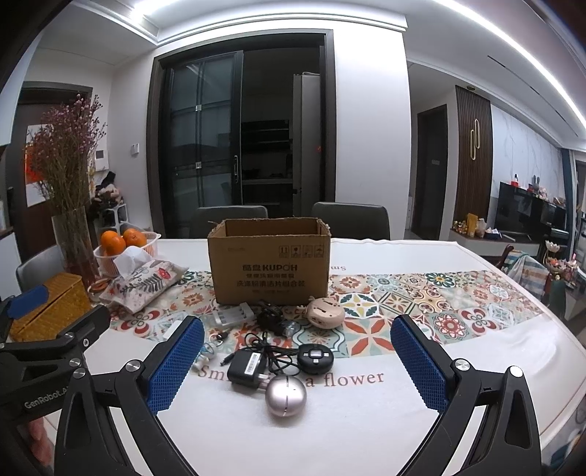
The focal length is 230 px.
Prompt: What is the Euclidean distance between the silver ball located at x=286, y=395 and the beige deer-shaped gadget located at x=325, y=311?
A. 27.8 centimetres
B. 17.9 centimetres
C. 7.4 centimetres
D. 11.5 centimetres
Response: B

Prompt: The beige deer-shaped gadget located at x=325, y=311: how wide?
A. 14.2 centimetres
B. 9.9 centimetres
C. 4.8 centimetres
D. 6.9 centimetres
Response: D

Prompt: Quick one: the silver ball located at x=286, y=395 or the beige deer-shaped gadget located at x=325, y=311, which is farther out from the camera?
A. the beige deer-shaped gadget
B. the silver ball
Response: A

